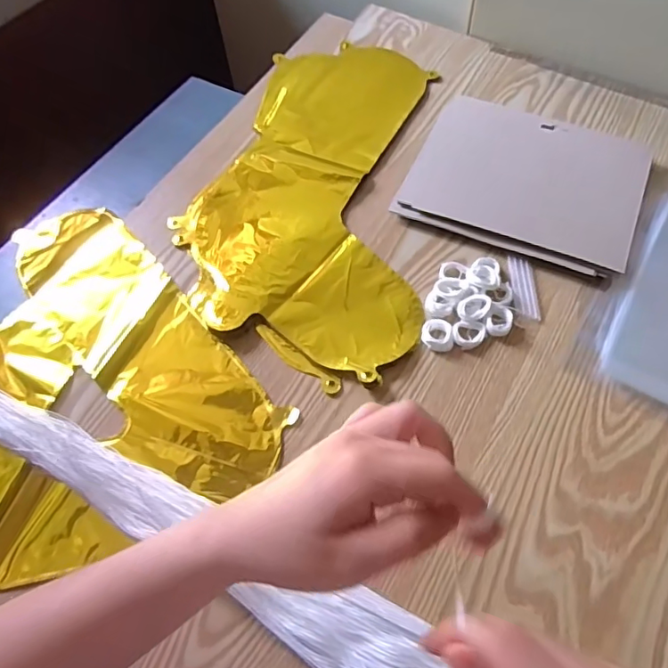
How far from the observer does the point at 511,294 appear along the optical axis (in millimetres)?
474

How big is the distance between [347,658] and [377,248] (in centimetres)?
33.7

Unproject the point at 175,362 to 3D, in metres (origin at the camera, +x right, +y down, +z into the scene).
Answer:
(-0.135, 0.025, 0.459)

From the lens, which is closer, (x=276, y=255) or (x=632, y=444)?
(x=632, y=444)

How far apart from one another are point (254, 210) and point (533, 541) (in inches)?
14.73

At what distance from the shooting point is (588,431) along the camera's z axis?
41.5 cm

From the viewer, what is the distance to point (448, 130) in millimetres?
573

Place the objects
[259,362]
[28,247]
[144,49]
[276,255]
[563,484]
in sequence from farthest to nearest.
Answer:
[144,49]
[28,247]
[276,255]
[259,362]
[563,484]

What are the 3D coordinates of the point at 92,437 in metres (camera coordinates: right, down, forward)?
(-0.190, 0.082, 0.426)

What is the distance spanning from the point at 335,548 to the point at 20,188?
3.441 ft

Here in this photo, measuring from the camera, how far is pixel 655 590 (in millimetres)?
360

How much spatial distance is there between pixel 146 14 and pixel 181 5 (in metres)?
0.102

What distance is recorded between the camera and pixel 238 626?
1.180 feet

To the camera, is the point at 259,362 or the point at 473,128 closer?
the point at 259,362

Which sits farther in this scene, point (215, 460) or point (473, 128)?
point (473, 128)

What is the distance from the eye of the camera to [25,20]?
2.865 ft

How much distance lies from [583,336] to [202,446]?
0.326m

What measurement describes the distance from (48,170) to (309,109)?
696mm

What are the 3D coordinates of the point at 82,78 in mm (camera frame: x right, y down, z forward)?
(-494, -501, 1064)

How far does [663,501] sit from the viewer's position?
15.26 inches

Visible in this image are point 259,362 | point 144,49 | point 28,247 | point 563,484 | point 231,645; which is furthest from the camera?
point 144,49

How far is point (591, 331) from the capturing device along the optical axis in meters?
0.458

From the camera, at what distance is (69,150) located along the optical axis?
109.8cm
